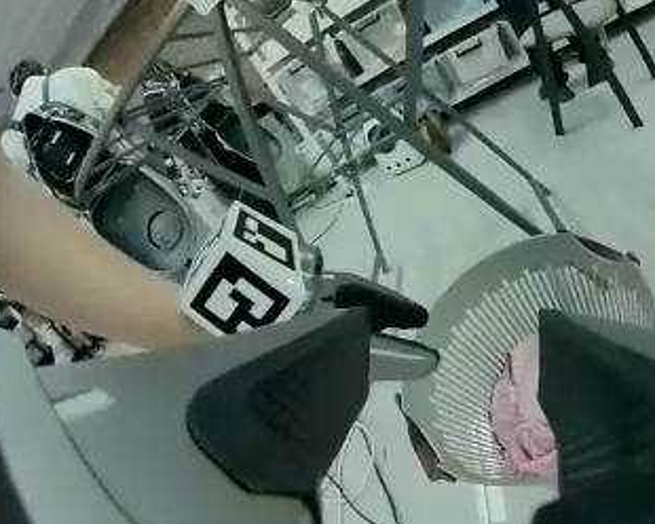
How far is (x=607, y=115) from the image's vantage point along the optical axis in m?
0.826

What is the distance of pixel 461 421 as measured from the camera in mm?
486

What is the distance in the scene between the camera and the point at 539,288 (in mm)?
476

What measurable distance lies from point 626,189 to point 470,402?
28.36 inches

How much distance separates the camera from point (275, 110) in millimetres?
2702

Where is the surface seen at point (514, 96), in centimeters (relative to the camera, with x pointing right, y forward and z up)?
(109.5, 151.7, 97.9)

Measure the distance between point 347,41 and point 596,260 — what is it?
5.892ft

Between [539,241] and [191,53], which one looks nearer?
[539,241]

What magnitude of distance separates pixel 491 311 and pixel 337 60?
1769 millimetres

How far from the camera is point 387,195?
1.700 meters

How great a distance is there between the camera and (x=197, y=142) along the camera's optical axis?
1984 millimetres

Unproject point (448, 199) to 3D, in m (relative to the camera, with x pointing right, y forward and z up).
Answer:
(0.493, 1.250, 0.245)

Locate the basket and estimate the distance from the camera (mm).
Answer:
[556,284], 452 mm

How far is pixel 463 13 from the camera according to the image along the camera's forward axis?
1.346 metres

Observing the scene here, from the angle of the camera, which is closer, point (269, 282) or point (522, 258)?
point (269, 282)

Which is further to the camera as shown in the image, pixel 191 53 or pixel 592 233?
pixel 191 53

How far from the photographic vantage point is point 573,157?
0.851 meters

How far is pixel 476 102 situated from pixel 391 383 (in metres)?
1.920
